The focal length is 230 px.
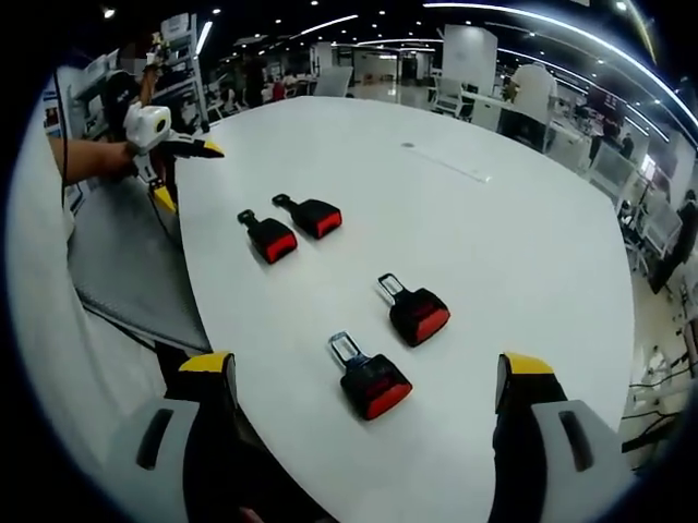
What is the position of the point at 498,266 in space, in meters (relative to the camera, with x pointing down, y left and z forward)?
(0.008, -0.218, 0.302)

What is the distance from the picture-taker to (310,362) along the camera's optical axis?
0.700 ft

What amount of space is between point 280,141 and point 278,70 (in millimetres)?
4403

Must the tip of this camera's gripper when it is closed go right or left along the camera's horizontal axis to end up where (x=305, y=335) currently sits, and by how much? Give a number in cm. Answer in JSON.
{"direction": "left", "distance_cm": 5.7}

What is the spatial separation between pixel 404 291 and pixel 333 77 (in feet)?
6.23

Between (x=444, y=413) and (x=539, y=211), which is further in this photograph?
(x=539, y=211)

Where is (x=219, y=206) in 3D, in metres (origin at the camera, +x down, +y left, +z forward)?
(-0.117, 0.291, 0.428)

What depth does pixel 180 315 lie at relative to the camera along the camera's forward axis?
23.2 cm

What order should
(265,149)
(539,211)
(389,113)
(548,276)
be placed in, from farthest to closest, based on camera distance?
(389,113) → (265,149) → (539,211) → (548,276)

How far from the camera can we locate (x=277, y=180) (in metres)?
0.49

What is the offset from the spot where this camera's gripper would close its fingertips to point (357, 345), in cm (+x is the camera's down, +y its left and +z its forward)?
(2.6, 0.2, 10.2)

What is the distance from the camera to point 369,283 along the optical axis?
0.933 ft

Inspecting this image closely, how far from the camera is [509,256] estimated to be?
31.7cm

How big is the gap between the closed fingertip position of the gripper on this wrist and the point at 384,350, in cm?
10.5

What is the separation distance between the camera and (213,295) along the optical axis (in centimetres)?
26.8

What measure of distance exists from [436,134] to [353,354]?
82.6 cm

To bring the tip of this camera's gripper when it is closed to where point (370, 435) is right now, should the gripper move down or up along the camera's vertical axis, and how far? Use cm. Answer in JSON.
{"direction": "down", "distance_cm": 9.3}

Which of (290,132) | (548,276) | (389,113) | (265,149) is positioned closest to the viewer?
(548,276)

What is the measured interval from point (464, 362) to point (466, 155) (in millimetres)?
642

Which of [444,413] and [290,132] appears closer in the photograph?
[444,413]

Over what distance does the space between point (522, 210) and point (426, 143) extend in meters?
0.39

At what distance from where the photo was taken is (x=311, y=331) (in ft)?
0.78

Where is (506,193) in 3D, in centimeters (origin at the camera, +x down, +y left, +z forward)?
(-17.0, -38.1, 47.4)

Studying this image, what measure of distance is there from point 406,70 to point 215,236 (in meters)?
5.21

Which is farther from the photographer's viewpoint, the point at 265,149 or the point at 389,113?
the point at 389,113

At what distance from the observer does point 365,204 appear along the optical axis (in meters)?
0.41

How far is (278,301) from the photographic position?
266 mm
